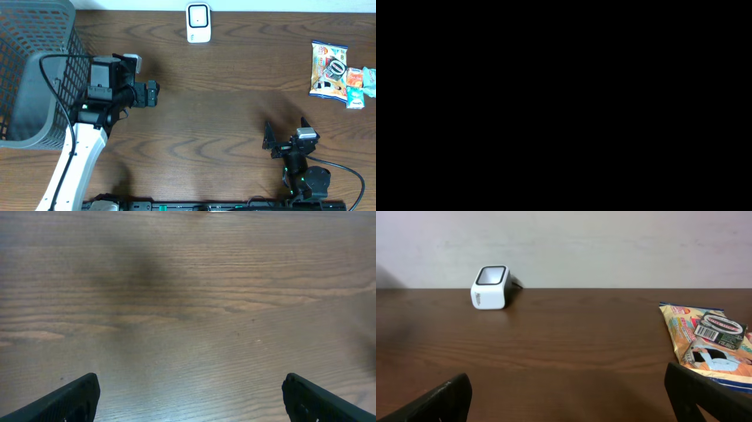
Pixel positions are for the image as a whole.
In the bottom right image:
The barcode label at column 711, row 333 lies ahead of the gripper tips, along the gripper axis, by 204 mm.
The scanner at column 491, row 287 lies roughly 446 mm from the fingertips.
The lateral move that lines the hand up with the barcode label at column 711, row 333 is 247 mm to the right.
